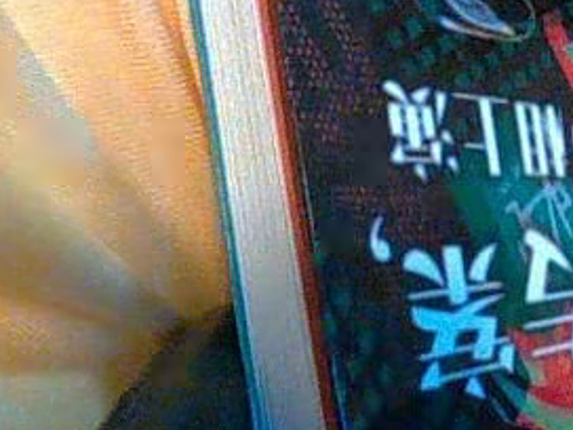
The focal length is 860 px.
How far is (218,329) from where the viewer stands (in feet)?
0.299

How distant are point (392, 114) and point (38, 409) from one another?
44 mm

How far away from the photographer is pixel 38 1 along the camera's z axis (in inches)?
3.39

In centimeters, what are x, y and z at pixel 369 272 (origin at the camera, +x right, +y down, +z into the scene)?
(0.8, 0.5, 8.0)

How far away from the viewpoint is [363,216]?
0.081 metres

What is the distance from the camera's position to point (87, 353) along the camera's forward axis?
0.285 feet

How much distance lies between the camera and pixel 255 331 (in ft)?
0.257

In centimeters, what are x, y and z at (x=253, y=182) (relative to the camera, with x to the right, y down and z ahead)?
(-0.3, -0.3, 8.0)

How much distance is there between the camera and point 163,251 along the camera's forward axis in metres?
0.088

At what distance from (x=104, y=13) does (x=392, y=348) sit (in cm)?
4.3

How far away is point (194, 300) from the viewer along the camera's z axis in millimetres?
93

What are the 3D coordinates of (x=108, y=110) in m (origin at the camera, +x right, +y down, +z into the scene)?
(-0.017, -0.010, 0.089)

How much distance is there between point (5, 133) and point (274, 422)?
0.113 ft

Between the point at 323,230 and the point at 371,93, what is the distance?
0.053 feet

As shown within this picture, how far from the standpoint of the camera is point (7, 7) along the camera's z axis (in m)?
0.085

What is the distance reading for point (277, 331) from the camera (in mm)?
77

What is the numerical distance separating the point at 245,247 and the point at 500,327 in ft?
0.095

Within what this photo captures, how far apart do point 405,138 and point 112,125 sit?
29 mm
